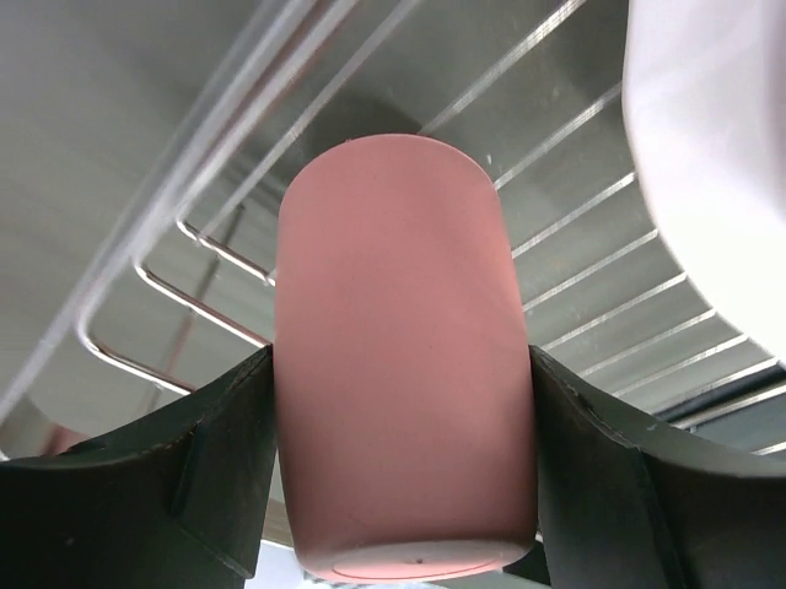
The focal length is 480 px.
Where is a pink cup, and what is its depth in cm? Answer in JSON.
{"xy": [402, 355], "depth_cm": 10.6}
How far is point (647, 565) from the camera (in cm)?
7.0
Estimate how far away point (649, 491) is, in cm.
6.7
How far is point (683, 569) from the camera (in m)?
0.064
